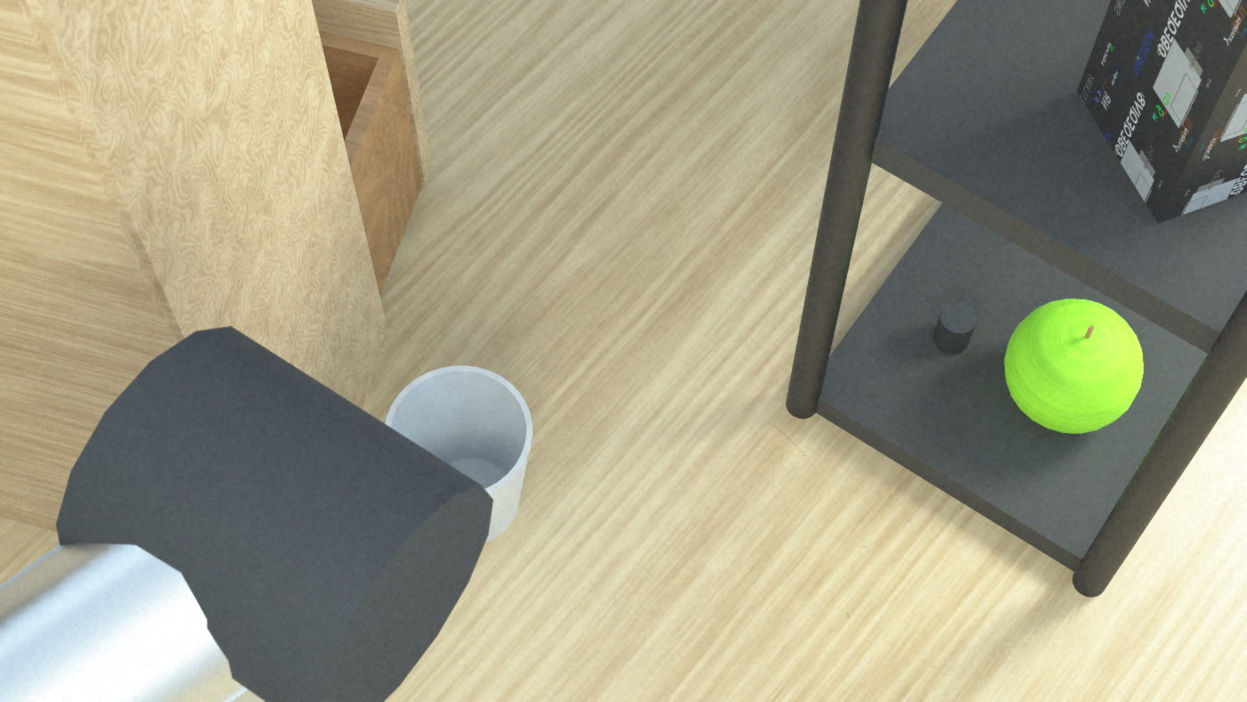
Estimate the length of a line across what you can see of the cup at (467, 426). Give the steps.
True span ≈ 7.4 cm
Opposite edges: (423, 374), (520, 488)
Span in the image = √((520 - 423)² + (488 - 374)²) = 150 px
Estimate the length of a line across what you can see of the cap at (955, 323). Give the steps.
True span ≈ 2.9 cm
Opposite edges: (946, 353), (963, 302)
Span in the image = √((963 - 946)² + (353 - 302)²) = 54 px
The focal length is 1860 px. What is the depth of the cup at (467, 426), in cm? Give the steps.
Depth = focal length · true span / span in the image = 1860 · 7.4 / 150 = 91.8 cm
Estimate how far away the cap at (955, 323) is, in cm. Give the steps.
Depth = focal length · true span / span in the image = 1860 · 2.9 / 54 = 99.9 cm
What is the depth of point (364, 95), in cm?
93.1
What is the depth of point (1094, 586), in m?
0.94
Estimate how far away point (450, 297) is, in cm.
103.3
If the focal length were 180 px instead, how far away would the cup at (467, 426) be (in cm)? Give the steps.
Depth = focal length · true span / span in the image = 180 · 7.4 / 150 = 8.9 cm
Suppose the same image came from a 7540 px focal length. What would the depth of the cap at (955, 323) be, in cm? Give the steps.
Depth = focal length · true span / span in the image = 7540 · 2.9 / 54 = 404.9 cm
